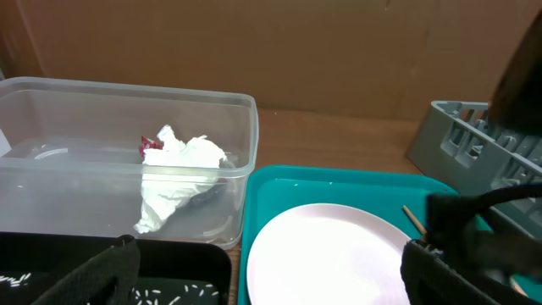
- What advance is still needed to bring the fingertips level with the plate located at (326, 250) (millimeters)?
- Estimated 147 mm.
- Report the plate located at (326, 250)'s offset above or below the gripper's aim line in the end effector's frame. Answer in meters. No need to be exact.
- You'd move 0.15 m down.
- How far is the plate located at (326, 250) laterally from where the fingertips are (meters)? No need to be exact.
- Should be 0.06 m to the right.
